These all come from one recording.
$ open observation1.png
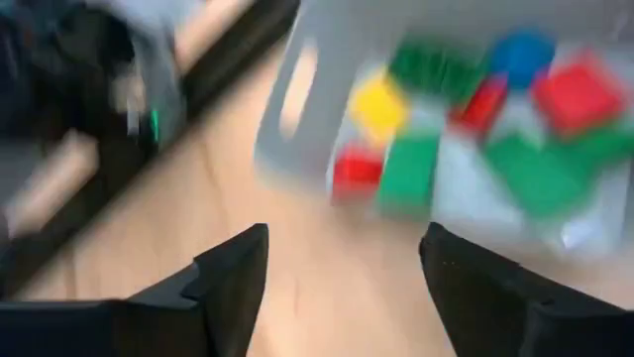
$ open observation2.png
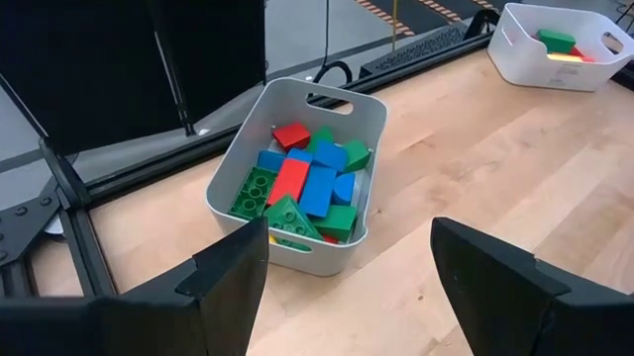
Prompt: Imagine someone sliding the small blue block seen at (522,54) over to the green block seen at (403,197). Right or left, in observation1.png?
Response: left

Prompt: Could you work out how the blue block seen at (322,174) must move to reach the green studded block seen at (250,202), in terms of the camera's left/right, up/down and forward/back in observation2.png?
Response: left by 7.6cm, down by 2.9cm and back by 1.8cm

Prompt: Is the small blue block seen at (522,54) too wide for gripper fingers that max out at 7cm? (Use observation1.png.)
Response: no

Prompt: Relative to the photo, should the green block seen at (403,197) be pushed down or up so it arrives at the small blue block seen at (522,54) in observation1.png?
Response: up

